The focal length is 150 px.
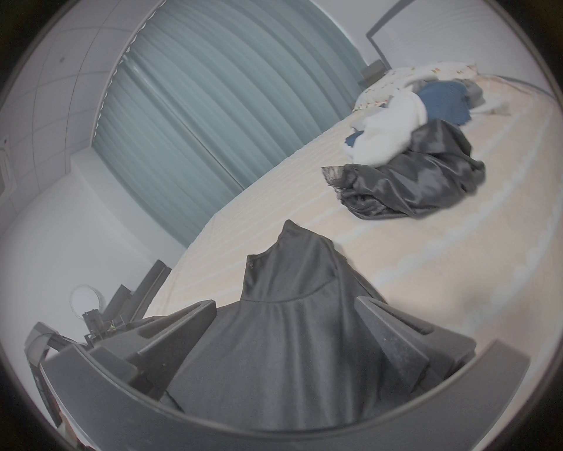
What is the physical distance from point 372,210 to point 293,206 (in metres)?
0.22

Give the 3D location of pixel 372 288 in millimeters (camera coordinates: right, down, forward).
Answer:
(89, 61, 129)

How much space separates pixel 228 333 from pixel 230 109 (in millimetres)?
1554

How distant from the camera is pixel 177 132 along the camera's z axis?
48.57 inches

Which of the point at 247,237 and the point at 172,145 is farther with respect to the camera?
the point at 172,145

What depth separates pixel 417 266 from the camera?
0.373ft

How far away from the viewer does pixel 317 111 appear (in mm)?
1100

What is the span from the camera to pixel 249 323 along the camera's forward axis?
0.19 metres

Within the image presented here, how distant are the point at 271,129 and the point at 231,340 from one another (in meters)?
1.45

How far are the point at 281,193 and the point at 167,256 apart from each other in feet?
7.83

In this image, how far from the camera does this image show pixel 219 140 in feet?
4.22

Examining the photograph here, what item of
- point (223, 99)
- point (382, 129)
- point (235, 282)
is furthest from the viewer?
point (223, 99)

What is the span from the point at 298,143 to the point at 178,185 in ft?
4.77

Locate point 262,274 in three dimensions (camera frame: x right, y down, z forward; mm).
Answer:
(-31, 83, 252)

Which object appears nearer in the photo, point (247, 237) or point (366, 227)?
point (366, 227)

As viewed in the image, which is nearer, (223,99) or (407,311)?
(407,311)

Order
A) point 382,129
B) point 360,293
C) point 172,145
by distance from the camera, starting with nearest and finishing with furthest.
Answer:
point 360,293, point 382,129, point 172,145

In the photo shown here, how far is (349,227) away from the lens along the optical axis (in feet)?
0.69

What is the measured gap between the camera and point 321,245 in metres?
0.20

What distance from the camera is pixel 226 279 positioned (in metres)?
0.34

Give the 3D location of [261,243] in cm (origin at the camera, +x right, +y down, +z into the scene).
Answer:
(-4.5, 4.2, 35.3)

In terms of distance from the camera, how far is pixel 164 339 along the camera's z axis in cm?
4.4

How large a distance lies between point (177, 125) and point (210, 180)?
69.6 centimetres
